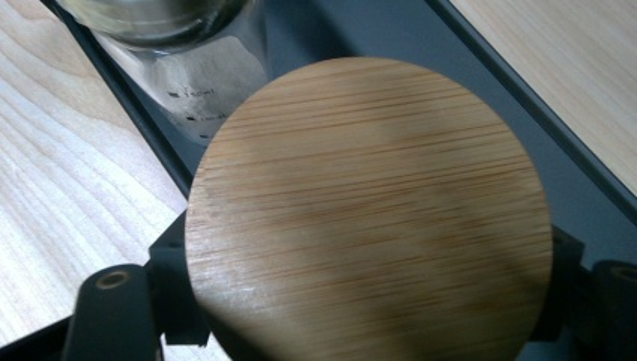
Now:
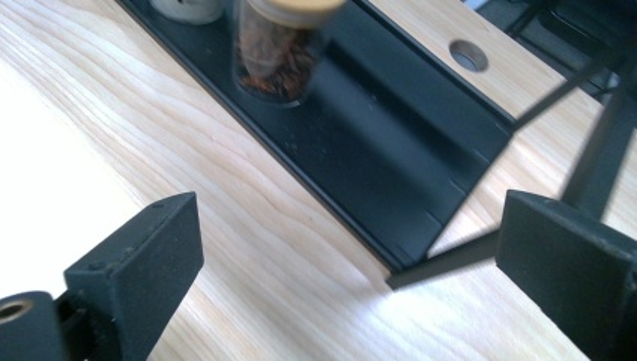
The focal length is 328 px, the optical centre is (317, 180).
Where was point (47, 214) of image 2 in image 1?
out of view
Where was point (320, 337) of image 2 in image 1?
out of view
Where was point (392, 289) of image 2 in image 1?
out of view
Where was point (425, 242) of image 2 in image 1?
out of view
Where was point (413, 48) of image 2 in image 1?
[575, 157]
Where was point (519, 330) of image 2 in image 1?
out of view
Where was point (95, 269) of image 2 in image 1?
on the gripper
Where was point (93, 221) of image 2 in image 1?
out of view
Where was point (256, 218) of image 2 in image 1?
out of view
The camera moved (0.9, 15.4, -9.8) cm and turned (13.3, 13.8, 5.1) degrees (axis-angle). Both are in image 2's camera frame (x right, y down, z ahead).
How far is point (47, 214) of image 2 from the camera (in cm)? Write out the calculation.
Same point in image 1: out of view, so can't triangulate
Depth ~ 18.8 cm
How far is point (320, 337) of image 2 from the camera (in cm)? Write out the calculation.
Same point in image 1: out of view, so can't triangulate
Depth ~ 19.6 cm
